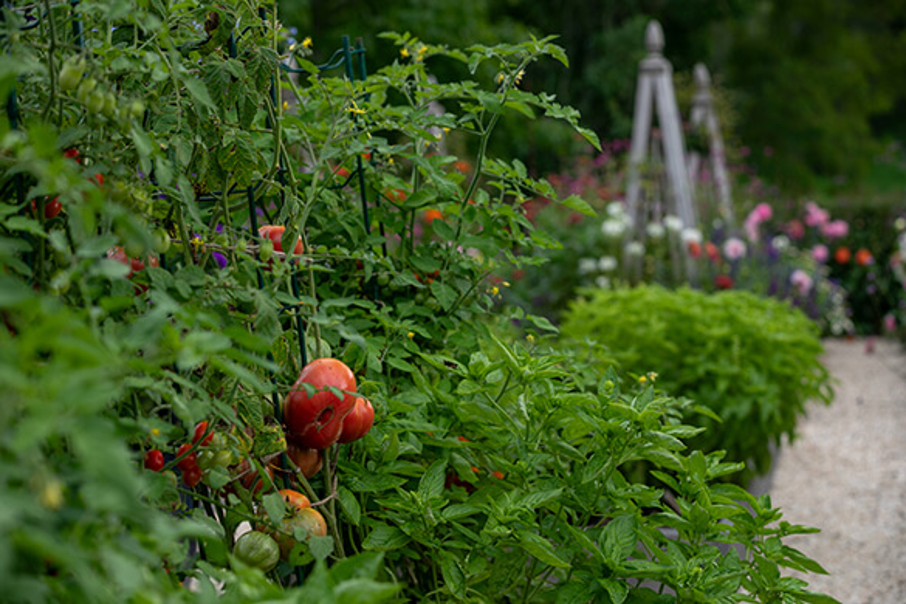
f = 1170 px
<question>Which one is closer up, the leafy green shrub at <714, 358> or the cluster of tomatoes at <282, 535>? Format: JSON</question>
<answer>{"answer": "cluster of tomatoes"}</answer>
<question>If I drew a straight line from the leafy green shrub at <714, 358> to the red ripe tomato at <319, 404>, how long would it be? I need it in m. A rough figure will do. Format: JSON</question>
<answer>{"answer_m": 1.6}</answer>
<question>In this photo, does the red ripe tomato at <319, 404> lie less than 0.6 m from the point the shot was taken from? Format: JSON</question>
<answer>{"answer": false}</answer>
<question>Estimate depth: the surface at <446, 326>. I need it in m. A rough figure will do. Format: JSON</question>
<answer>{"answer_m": 1.7}</answer>
